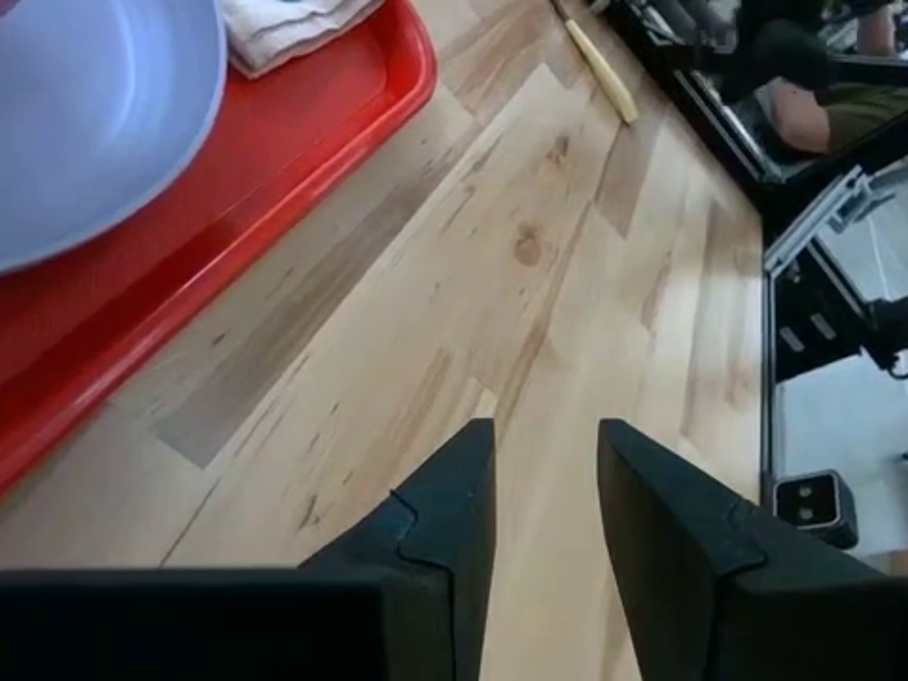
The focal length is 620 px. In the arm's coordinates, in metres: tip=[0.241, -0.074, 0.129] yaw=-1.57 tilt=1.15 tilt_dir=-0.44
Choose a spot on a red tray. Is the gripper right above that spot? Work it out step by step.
Red tray: pixel (16, 349)
Spot straight below the gripper: (234, 590)
Gap right in the picture ≈ -0.079 m
Gap up in the picture ≈ 0.053 m
Picture right, in the arm's axes = (cos(yaw), sin(yaw)) = (cos(-1.57), sin(-1.57)) = (0.001, -1.000)
Picture up, in the arm's axes = (-sin(yaw), cos(yaw)) = (1.000, 0.001)
Move = gap right × picture right + gap up × picture up = -0.079 × (0.001, -1.000) + 0.053 × (1.000, 0.001) = (0.053, 0.079) m
New position = tip + move = (0.241, -0.074) + (0.053, 0.079) = (0.294, 0.005) m
Length of the move = √(0.053² + 0.079²) = 0.095 m
Lined up (within 0.02 m)? 0.095 ≥ 0.02, so no
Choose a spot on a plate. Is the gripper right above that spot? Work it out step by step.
Plate: pixel (50, 116)
Spot straight below the gripper: (234, 590)
Gap right in the picture ≈ -0.102 m
Gap up in the picture ≈ 0.132 m
Picture right, in the arm's axes = (cos(yaw), sin(yaw)) = (cos(-1.57), sin(-1.57)) = (0.001, -1.000)
Picture up, in the arm's axes = (-sin(yaw), cos(yaw)) = (1.000, 0.001)
Move = gap right × picture right + gap up × picture up = -0.102 × (0.001, -1.000) + 0.132 × (1.000, 0.001) = (0.132, 0.102) m
New position = tip + move = (0.241, -0.074) + (0.132, 0.102) = (0.373, 0.028) m
Length of the move = √(0.132² + 0.102²) = 0.167 m
Lined up (within 0.02 m)? 0.167 ≥ 0.02, so no
